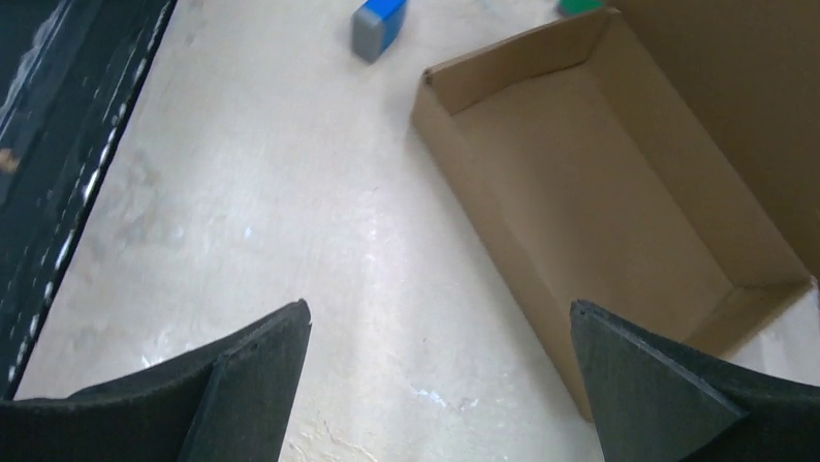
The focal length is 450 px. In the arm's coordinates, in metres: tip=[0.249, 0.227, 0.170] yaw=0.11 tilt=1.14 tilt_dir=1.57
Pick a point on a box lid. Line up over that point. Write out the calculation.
Box lid: pixel (755, 33)
Where the gripper would land: (384, 333)
Error right in the image ≈ 0.212 m
Error up in the image ≈ 0.180 m
Image right, in the arm's axes = (cos(yaw), sin(yaw)) = (cos(0.11), sin(0.11)) = (0.994, 0.110)
Image up, in the arm's axes = (-sin(yaw), cos(yaw)) = (-0.110, 0.994)
Move = error right × image right + error up × image up = 0.212 × (0.994, 0.110) + 0.180 × (-0.110, 0.994) = (0.191, 0.202) m
Goal = tip + move = (0.249, 0.227) + (0.191, 0.202) = (0.440, 0.429) m
Distance to move = √(0.191² + 0.202²) = 0.278 m
Lined up before the move (within 0.02 m)? 0.278 ≥ 0.02, so no
